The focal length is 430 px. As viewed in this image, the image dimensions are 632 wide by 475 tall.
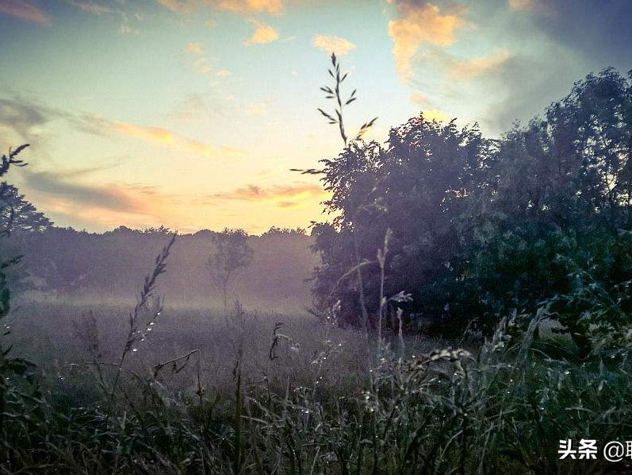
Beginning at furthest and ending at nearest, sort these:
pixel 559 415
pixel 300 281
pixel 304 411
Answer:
1. pixel 300 281
2. pixel 559 415
3. pixel 304 411

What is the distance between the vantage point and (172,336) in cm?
1477

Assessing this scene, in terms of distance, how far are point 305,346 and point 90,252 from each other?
47914 millimetres

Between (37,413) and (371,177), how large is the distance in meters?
15.3

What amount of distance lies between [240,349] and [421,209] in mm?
16054

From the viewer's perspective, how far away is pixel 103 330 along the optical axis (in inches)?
580

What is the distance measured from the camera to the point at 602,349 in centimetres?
341

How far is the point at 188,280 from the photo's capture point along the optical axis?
229ft

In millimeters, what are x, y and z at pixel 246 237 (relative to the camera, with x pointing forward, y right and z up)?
(47825, -7699, 39)

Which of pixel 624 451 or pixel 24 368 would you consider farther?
pixel 24 368

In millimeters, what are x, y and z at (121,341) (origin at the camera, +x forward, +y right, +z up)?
(12306, -5525, -2968)

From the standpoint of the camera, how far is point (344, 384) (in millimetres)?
7454

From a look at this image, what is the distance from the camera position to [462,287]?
15.3 meters

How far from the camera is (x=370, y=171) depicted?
1788 centimetres

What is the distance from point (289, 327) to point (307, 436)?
47.3ft

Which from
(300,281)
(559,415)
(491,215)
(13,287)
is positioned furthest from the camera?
(300,281)

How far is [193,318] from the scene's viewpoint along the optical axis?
20.5 meters

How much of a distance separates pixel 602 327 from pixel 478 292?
450 inches

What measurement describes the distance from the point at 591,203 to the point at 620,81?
250 inches

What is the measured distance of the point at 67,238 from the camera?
50.0m

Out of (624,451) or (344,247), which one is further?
(344,247)

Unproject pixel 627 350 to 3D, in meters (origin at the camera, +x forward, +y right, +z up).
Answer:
(2.82, 2.03, -0.73)
